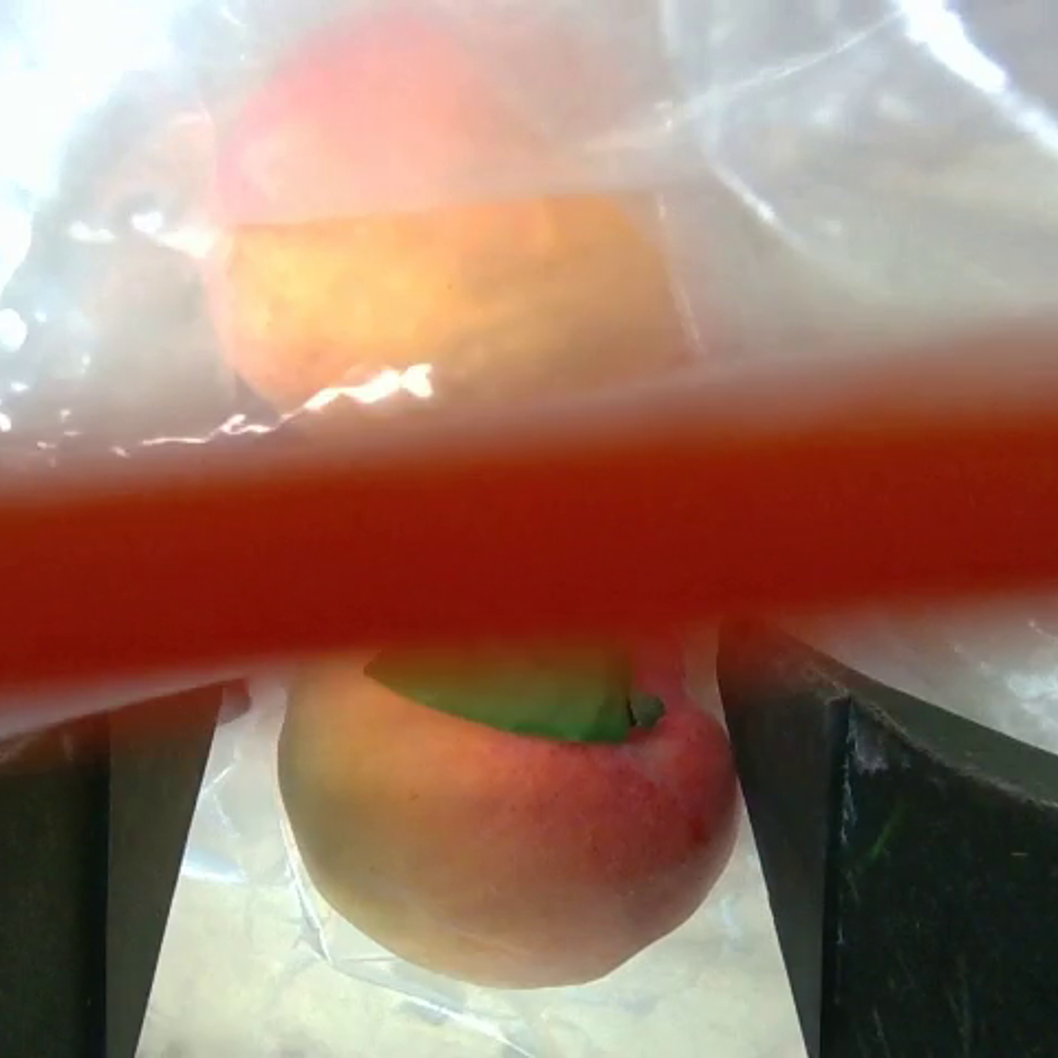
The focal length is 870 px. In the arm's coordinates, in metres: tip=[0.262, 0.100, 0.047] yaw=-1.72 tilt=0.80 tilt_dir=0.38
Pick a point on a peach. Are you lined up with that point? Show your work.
Peach: at (505, 847)
Going straight down, the gripper lands at: (468, 632)
Gap right in the picture ≈ 0.022 m
Gap up in the picture ≈ -0.018 m
Picture right, in the arm's axes = (cos(yaw), sin(yaw)) = (cos(-1.72), sin(-1.72)) = (-0.149, -0.989)
Picture up, in the arm's axes = (-sin(yaw), cos(yaw)) = (0.989, -0.149)
Move = gap right × picture right + gap up × picture up = 0.022 × (-0.149, -0.989) + (-0.018) × (0.989, -0.149) = (-0.021, -0.019) m
Target = tip + move = (0.262, 0.100) + (-0.021, -0.019) = (0.241, 0.081) m
Length of the move = √((-0.021)² + (-0.019)²) = 0.028 m
Lined up (within 0.02 m)? 0.028 ≥ 0.02, so no
